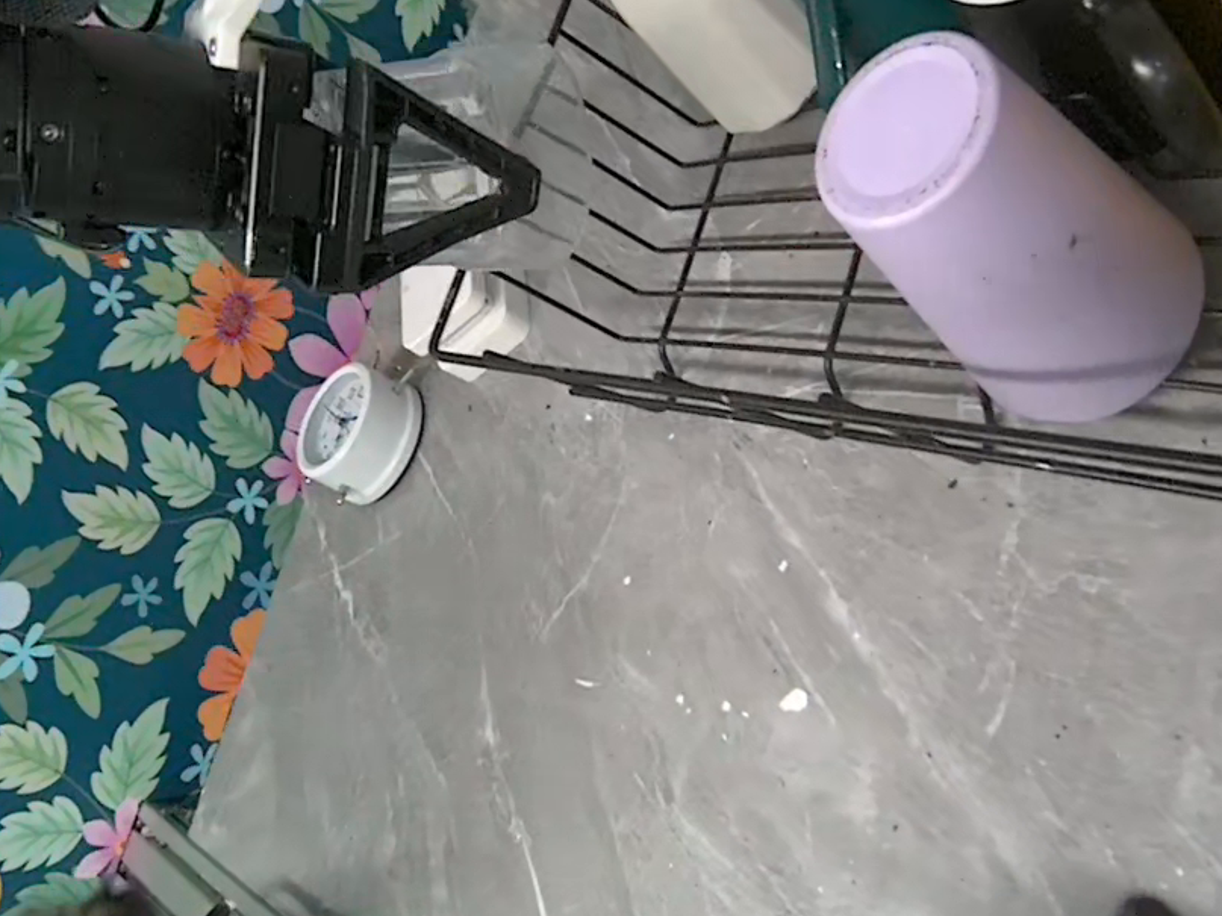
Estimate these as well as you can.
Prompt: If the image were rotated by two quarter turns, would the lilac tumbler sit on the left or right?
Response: left

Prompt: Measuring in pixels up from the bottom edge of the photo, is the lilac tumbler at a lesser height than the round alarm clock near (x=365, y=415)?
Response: no

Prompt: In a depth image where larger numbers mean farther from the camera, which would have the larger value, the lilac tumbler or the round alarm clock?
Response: the round alarm clock

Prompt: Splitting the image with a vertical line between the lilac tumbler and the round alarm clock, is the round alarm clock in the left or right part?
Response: left

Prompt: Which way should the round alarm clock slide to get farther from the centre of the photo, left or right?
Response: left

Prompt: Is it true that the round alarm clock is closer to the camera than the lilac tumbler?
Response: no

